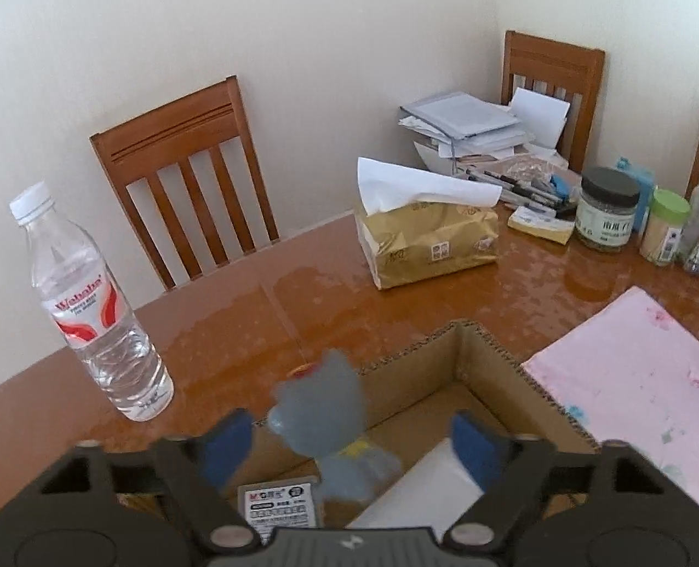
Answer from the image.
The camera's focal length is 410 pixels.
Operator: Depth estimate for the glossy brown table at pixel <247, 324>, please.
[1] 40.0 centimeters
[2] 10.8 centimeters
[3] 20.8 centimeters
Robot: 1
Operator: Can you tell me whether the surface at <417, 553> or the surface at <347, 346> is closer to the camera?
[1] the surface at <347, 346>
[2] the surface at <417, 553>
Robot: 2
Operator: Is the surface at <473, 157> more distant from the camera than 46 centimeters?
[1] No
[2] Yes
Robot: 2
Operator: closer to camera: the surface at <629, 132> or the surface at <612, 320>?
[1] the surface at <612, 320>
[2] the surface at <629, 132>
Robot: 1
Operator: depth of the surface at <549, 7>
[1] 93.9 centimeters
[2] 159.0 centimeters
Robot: 1
